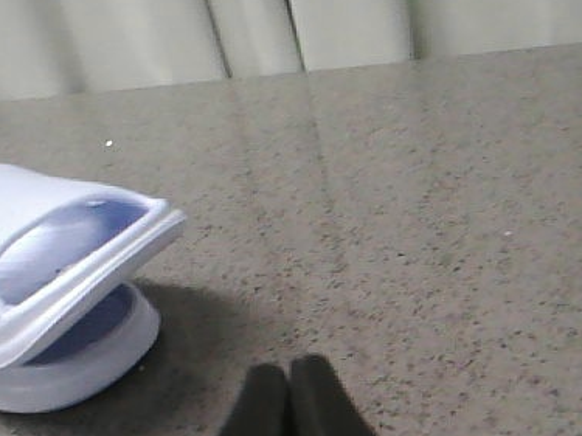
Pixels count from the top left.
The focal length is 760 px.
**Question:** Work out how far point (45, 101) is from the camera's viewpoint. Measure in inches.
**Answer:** 29.7 in or so.

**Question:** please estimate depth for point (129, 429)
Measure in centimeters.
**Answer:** Depth: 31.2 cm.

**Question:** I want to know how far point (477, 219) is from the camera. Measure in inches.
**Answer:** Point (477, 219) sits about 15.3 in away.

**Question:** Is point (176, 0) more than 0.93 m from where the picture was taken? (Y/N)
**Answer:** N

